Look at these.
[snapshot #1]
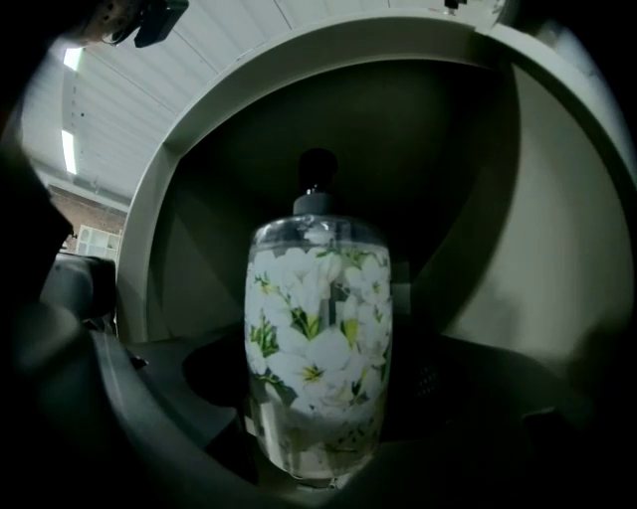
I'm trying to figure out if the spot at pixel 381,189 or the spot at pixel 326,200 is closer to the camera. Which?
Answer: spot at pixel 326,200
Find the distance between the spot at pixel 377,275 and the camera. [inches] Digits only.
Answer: 2.4
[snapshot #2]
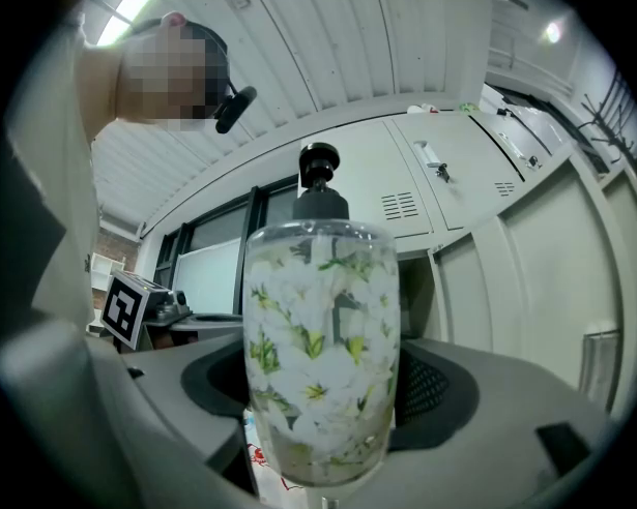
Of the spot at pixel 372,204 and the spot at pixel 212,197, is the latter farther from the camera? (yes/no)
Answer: Yes.
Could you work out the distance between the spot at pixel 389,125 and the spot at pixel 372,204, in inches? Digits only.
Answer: 12.4
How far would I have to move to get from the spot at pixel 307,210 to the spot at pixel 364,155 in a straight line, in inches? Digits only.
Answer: 15.4
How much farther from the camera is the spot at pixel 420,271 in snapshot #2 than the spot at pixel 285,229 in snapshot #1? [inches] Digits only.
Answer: 12.7
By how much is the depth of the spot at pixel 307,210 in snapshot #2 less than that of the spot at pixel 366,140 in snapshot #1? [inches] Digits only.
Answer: 2.0
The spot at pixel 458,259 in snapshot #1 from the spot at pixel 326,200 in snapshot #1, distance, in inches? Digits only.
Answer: 6.6
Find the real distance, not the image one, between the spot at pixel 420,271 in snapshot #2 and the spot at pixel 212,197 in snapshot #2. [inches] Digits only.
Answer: 88.2
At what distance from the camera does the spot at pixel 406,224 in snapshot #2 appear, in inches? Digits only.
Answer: 10.9
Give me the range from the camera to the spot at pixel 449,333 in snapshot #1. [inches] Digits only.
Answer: 5.6
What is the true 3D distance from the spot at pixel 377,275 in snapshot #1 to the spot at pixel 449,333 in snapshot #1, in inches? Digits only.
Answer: 7.3
